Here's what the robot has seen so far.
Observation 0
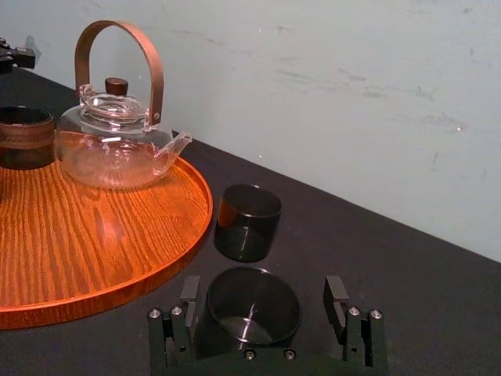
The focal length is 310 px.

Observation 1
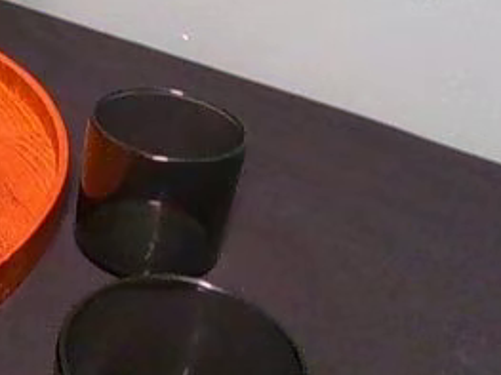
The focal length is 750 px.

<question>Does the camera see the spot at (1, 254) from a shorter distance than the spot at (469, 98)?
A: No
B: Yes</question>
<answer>B</answer>
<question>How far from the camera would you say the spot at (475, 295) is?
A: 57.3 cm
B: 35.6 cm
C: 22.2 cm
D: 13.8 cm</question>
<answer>B</answer>
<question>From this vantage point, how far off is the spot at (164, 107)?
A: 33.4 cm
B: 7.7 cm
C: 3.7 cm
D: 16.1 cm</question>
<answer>A</answer>
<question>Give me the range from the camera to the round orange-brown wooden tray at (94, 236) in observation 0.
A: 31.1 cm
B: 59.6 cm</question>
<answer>A</answer>
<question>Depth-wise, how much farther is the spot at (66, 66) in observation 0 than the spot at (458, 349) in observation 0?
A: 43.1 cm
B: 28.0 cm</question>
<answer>A</answer>
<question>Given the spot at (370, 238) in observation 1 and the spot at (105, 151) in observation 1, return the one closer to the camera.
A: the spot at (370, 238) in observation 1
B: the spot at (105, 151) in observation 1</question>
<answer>B</answer>
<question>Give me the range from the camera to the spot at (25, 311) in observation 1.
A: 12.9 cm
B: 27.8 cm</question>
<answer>B</answer>
